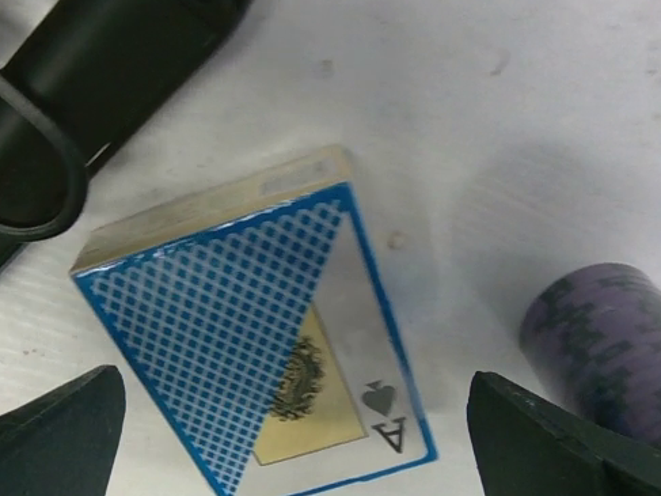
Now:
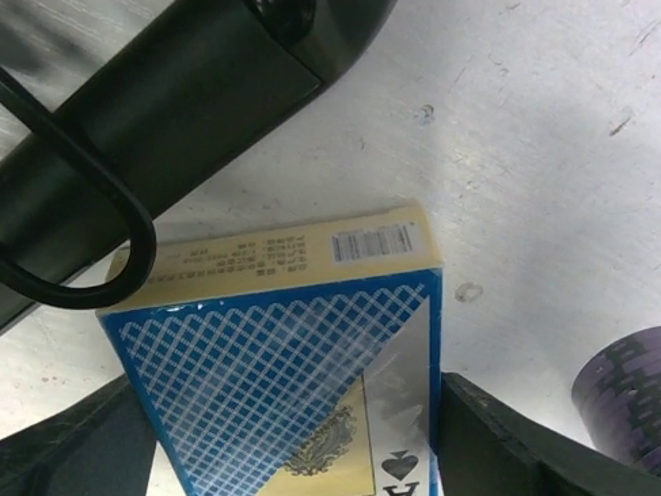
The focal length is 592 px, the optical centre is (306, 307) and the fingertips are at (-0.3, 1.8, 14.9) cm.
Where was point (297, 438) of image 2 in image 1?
[273, 378]
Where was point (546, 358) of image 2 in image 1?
[487, 305]
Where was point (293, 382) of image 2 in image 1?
[252, 318]
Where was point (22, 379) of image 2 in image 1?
[5, 353]
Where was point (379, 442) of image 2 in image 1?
[351, 373]
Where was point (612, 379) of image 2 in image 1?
[547, 317]
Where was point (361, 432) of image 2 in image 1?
[330, 365]
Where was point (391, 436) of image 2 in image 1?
[360, 366]
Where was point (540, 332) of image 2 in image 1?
[475, 278]
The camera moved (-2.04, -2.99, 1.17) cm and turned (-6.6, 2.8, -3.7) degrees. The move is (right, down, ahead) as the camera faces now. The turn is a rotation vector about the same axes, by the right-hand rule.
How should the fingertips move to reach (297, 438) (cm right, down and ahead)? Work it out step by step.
Match in image 1: (273, 378)
Lens distortion: small
Corrected for the turn = (273, 378) rotated by (6.6, -2.8, 3.7) degrees = (242, 306)
Shift in y = 306 - 438 = -132 px
Pixels from centre = 306 - 307 = -1 px
Depth = (focal length * move down - pixels from centre * move ahead) / shift = (592 * (-2.99) - (-1) * 1.17) / (-132) = (-1770.08 - (-1.17)) / (-132) = -1768.91 / (-132) = 13.4 cm
Right of the camera = (x - centre x) * depth / focal length = (297 - 306) * 13.4 / 592 = -0.2 cm
Down from the camera = (y - centre y) * depth / focal length = (438 - 307) * 13.4 / 592 = 3.0 cm
From the fingertips = (right, down, depth) - fingertips = (-0.2, 3.0, 13.4) - (-0.3, 1.8, 14.9) = (0.1, 1.2, -1.5) cm
Between the fingers? yes
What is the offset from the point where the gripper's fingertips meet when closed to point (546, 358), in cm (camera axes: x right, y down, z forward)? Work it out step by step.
Match in image 1: (487, 305)
Lens distortion: small
Corrected for the turn = (487, 305) rotated by (6.6, -2.8, 3.7) degrees = (459, 248)
Shift in y = 248 - 358 = -110 px
Pixels from centre = 248 - 307 = -59 px
Depth = (focal length * move down - pixels from centre * move ahead) / shift = (592 * (-2.99) - (-59) * 1.17) / (-110) = (-1770.08 - (-69.03)) / (-110) = -1701.05 / (-110) = 15.5 cm
Right of the camera = (x - centre x) * depth / focal length = (546 - 306) * 15.5 / 592 = 6.3 cm
Down from the camera = (y - centre y) * depth / focal length = (358 - 307) * 15.5 / 592 = 1.3 cm
From the fingertips = (right, down, depth) - fingertips = (6.3, 1.3, 15.5) - (-0.3, 1.8, 14.9) = (6.6, -0.5, 0.6) cm
Between the fingers? no
